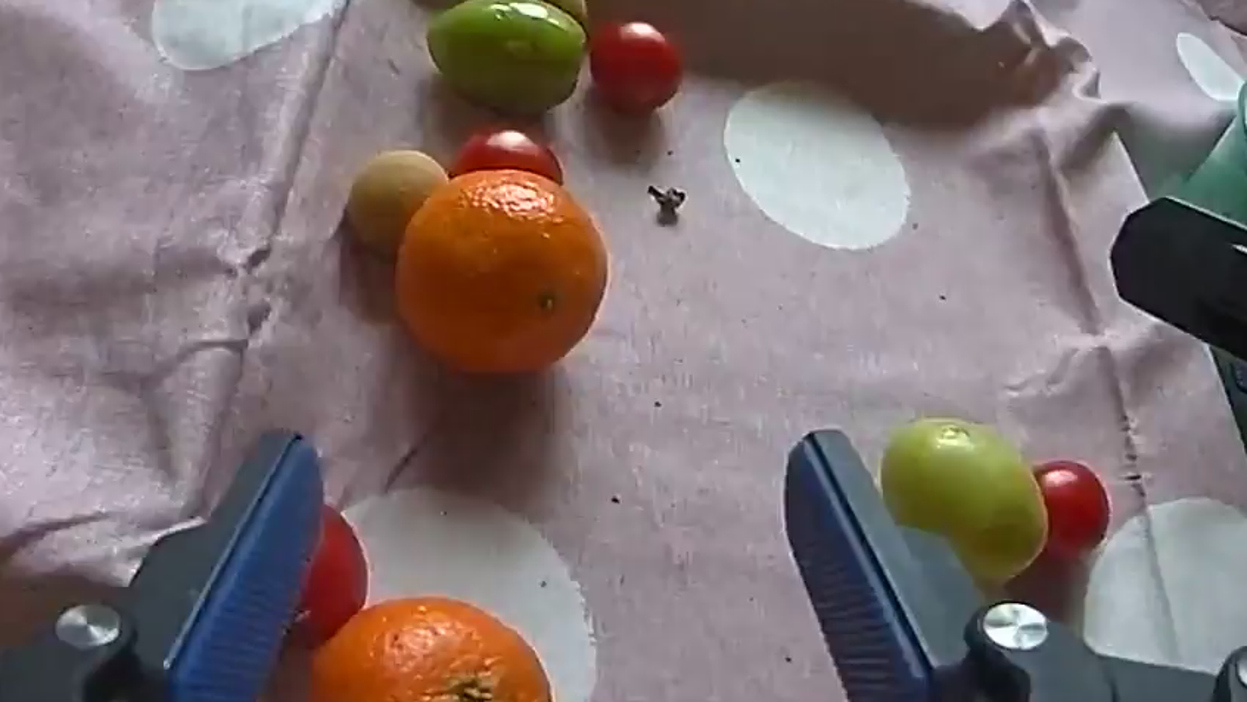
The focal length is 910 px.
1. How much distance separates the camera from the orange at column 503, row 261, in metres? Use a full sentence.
The orange at column 503, row 261 lies at roughly 0.182 metres from the camera.
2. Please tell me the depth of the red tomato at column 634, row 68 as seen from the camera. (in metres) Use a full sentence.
In this image, the depth of the red tomato at column 634, row 68 is roughly 0.268 metres.
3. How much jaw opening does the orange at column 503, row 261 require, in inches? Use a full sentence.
Side to side, the width of the orange at column 503, row 261 is about 1.7 inches.
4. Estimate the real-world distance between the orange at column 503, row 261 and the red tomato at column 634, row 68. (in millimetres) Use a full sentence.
The distance of the orange at column 503, row 261 from the red tomato at column 634, row 68 is about 107 millimetres.
